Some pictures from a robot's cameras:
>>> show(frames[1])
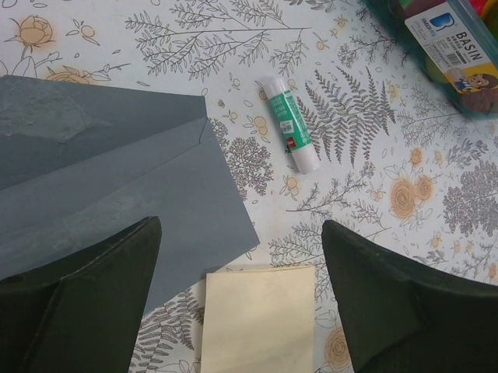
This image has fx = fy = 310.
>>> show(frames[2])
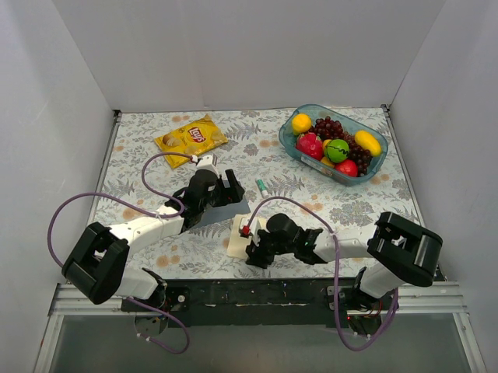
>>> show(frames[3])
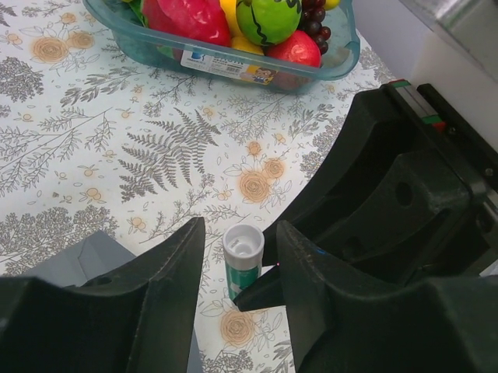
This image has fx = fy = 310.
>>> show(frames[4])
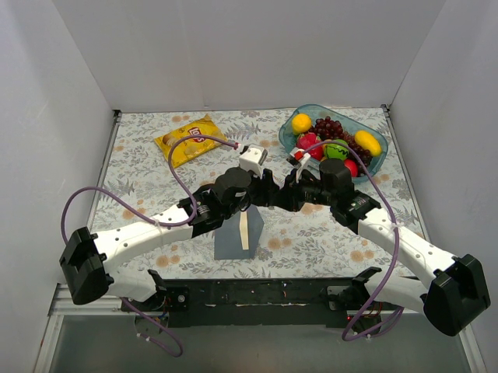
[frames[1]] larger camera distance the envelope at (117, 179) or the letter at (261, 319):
letter
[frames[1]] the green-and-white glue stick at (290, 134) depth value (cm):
25.5
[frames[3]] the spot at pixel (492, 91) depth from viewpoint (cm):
9.2
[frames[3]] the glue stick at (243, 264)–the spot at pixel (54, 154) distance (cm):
30.4
